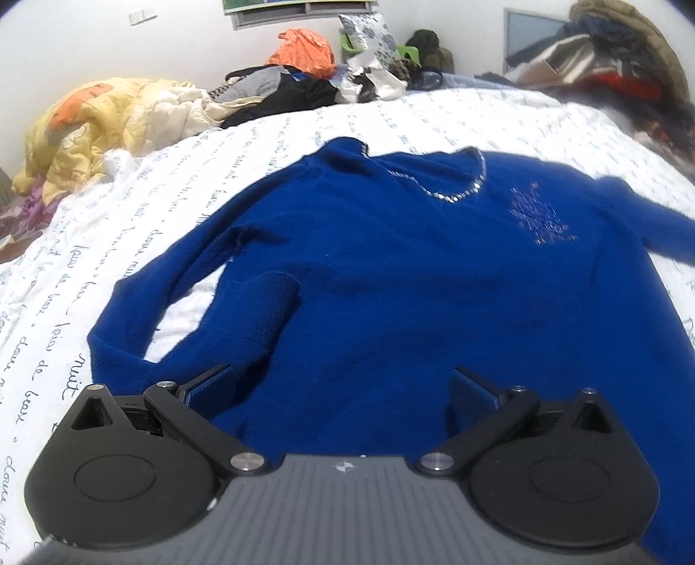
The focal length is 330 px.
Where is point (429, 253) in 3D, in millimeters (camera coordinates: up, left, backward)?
(30, -67, -242)

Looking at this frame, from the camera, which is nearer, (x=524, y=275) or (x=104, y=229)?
(x=524, y=275)

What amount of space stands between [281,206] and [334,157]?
0.344 feet

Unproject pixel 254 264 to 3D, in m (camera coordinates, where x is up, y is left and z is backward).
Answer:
(0.023, 0.072, -0.257)

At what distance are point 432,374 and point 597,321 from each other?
5.15 inches

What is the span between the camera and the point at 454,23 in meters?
1.896

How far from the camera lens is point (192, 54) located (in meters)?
1.497

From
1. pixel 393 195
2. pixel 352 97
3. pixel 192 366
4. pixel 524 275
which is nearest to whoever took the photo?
pixel 192 366

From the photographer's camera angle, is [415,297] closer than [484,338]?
No

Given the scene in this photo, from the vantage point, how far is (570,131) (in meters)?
0.477

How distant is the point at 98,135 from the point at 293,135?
0.589m

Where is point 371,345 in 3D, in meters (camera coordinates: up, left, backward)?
(-0.031, -0.017, -0.188)

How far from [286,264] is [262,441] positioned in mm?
138

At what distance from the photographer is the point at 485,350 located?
17.5 centimetres

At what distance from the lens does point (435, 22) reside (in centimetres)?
202.2

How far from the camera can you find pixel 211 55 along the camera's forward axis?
1571 mm

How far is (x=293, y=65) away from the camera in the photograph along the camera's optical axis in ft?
3.895

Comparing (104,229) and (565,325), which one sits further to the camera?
(104,229)

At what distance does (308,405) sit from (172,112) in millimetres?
772

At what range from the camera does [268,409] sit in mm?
166

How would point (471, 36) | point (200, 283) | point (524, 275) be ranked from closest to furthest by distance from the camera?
point (524, 275)
point (200, 283)
point (471, 36)

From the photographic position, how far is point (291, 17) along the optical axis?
1.658 m

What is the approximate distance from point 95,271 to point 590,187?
1.986 ft
